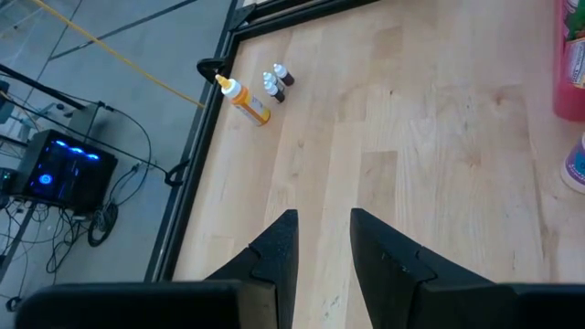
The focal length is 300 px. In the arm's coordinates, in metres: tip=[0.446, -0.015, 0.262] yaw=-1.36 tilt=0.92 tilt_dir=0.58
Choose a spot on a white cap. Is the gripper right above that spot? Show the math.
White cap: pixel (281, 71)
Spot straight below the gripper: (410, 287)
Error right in the image ≈ -0.140 m
Error up in the image ≈ 0.341 m
Image right, in the arm's axes = (cos(yaw), sin(yaw)) = (cos(-1.36), sin(-1.36)) = (0.209, -0.978)
Image up, in the arm's axes = (-sin(yaw), cos(yaw)) = (0.978, 0.209)
Move = error right × image right + error up × image up = -0.140 × (0.209, -0.978) + 0.341 × (0.978, 0.209) = (0.304, 0.208) m
Goal = tip + move = (0.446, -0.015) + (0.304, 0.208) = (0.750, 0.193) m
Distance to move = √(0.304² + 0.208²) = 0.368 m
Lined up (within 0.02 m)? 0.368 ≥ 0.02, so no
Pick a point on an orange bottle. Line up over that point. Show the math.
Orange bottle: pixel (234, 90)
Spot straight below the gripper: (410, 287)
Error right in the image ≈ -0.193 m
Error up in the image ≈ 0.280 m
Image right, in the arm's axes = (cos(yaw), sin(yaw)) = (cos(-1.36), sin(-1.36)) = (0.209, -0.978)
Image up, in the arm's axes = (-sin(yaw), cos(yaw)) = (0.978, 0.209)
Move = error right × image right + error up × image up = -0.193 × (0.209, -0.978) + 0.280 × (0.978, 0.209) = (0.234, 0.247) m
Goal = tip + move = (0.446, -0.015) + (0.234, 0.247) = (0.680, 0.232) m
Distance to move = √(0.234² + 0.247²) = 0.340 m
Lined up to begin with (within 0.02 m)? 0.340 ≥ 0.02, so no
